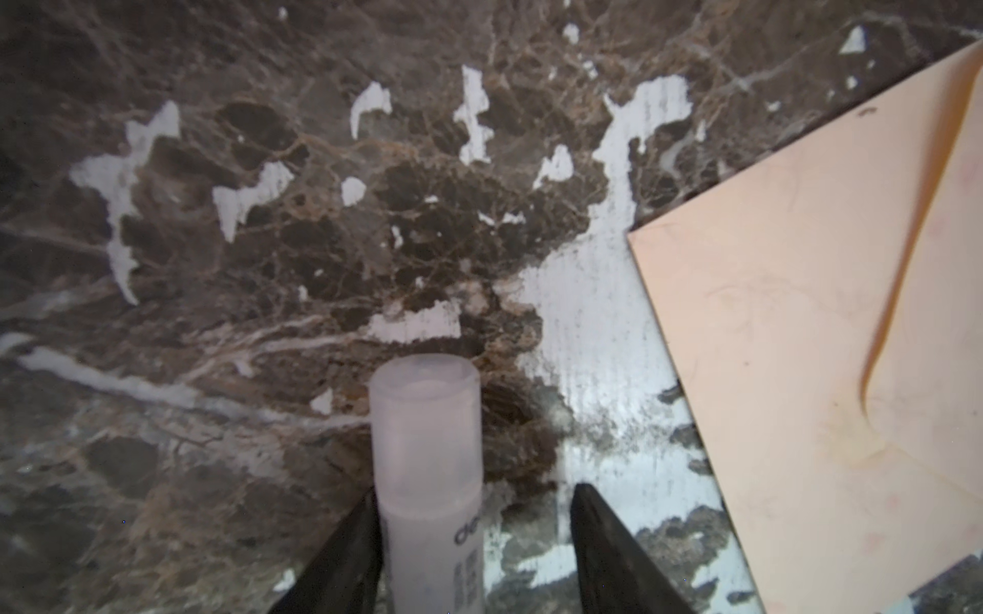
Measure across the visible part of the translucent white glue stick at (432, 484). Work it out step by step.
Physical span ≈ 2.4 cm
Opposite edges: (375, 487), (482, 483)
Span in the image = √((482 - 375)² + (487 - 483)²) = 107 px
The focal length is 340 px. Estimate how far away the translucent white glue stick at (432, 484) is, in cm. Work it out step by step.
Distance from the camera = focal length · physical span / span in the image = 340 · 2.4 / 107 = 7.6 cm
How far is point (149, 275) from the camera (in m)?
0.08
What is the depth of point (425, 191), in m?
0.09
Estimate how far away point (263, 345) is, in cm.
8.7
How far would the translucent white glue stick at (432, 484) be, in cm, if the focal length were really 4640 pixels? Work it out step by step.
Distance from the camera = focal length · physical span / span in the image = 4640 · 2.4 / 107 = 104.1 cm
